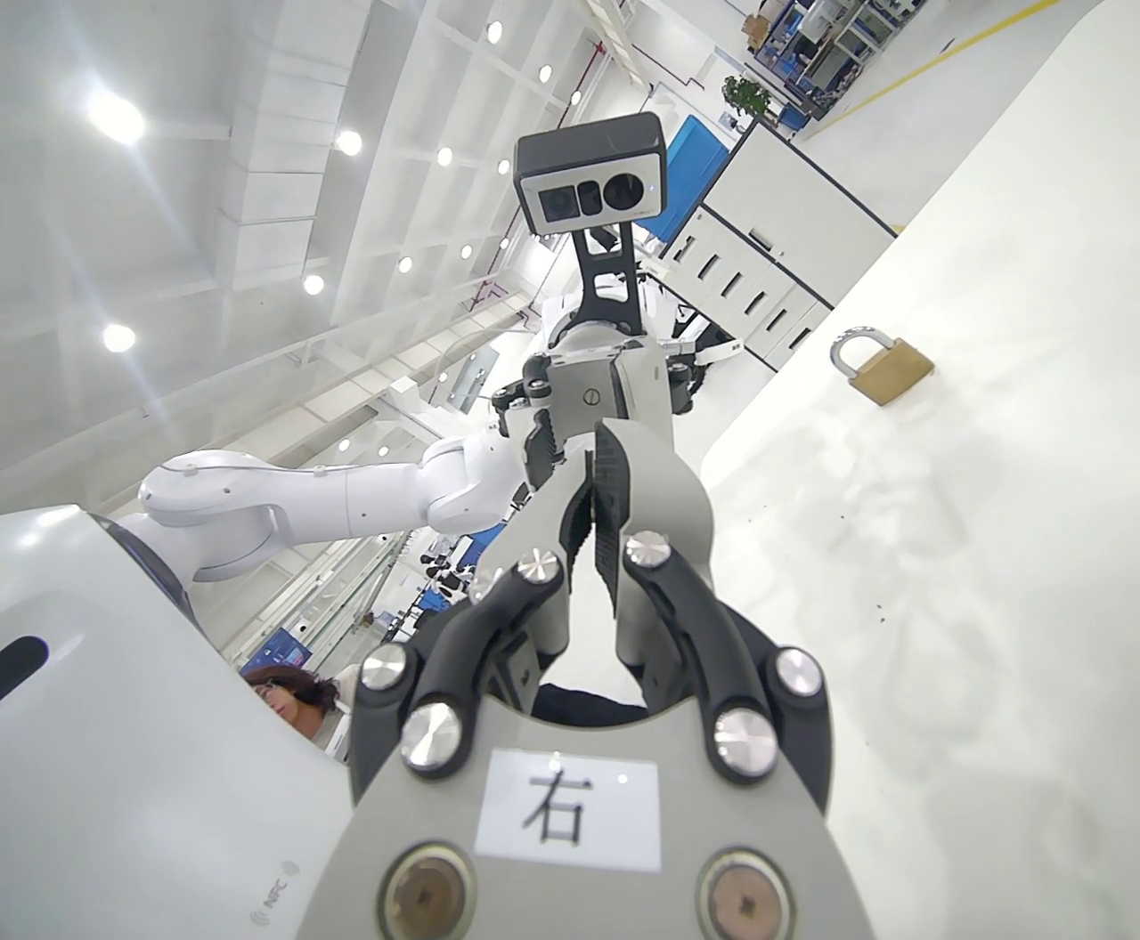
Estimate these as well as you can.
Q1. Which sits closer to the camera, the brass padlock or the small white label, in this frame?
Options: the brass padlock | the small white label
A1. the small white label

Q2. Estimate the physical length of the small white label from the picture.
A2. 0.8 inches

